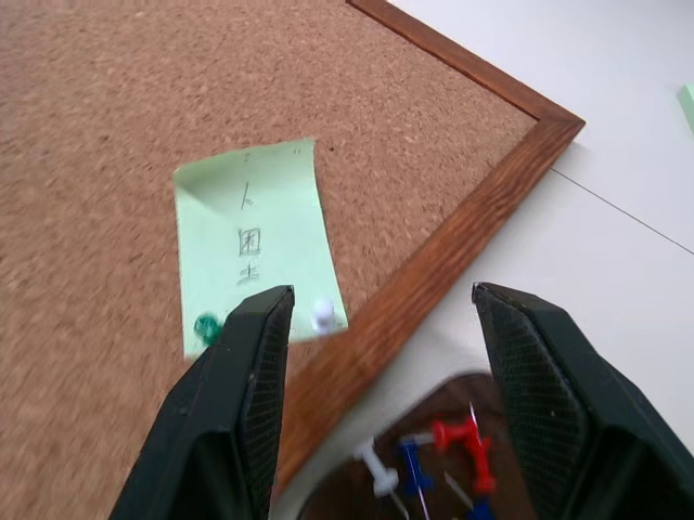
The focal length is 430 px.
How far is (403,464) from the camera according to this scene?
121 mm

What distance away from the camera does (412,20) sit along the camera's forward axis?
236 millimetres

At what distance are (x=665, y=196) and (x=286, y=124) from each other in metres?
0.19

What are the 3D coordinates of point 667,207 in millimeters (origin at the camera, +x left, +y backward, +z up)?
(-162, -211, 27)

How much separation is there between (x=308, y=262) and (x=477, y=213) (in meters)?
0.07

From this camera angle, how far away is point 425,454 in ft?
0.40

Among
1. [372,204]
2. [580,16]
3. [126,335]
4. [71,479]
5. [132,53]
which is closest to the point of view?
[71,479]

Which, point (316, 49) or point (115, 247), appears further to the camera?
point (316, 49)

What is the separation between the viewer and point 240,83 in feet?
0.62

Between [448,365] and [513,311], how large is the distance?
7.1 cm

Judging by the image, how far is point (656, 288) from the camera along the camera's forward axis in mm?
184

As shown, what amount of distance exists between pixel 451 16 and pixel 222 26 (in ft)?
0.48

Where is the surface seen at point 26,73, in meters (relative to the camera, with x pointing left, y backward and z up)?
(0.130, -0.173, 0.077)

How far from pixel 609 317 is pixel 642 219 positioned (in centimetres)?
6.4

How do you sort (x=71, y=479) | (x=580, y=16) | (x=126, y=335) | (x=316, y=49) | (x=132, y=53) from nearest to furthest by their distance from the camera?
(x=71, y=479), (x=126, y=335), (x=132, y=53), (x=316, y=49), (x=580, y=16)

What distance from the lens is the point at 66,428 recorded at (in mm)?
112

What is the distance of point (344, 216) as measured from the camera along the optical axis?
0.16m

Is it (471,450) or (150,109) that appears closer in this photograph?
(471,450)

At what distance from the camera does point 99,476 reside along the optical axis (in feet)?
0.35

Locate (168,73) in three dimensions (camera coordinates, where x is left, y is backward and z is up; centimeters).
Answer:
(7.6, -18.6, 8.3)

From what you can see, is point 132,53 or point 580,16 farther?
point 580,16

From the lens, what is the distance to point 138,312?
130 mm

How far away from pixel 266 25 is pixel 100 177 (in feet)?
0.39
